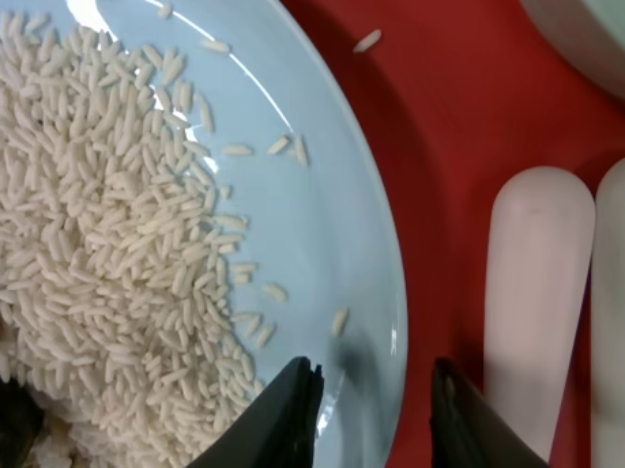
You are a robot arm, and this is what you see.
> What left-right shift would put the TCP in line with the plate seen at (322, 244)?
Best guess: 11 mm left.
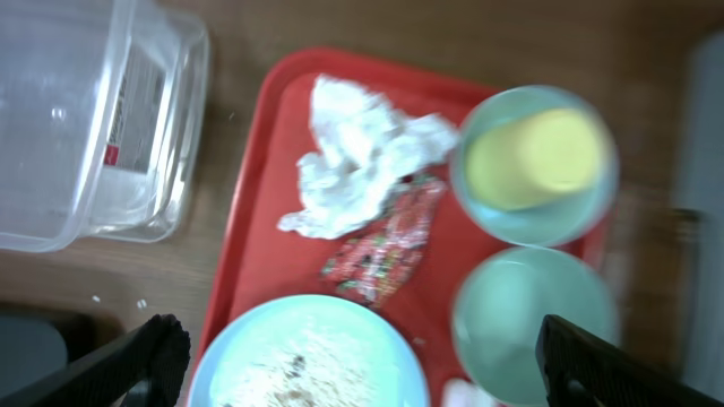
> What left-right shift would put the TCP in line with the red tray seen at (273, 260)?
Best guess: 75 mm left.
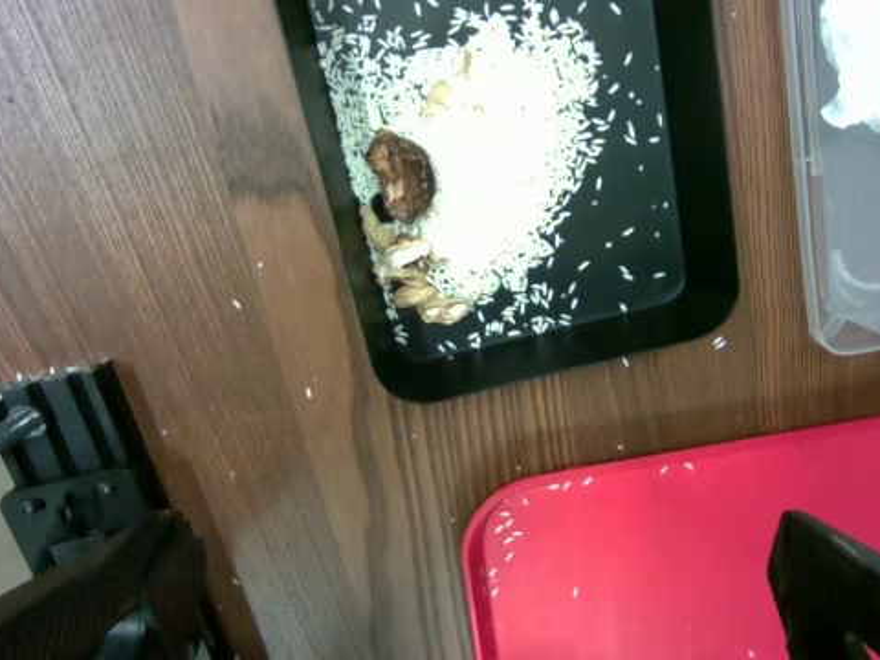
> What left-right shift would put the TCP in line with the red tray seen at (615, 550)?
Best guess: 82 mm right.
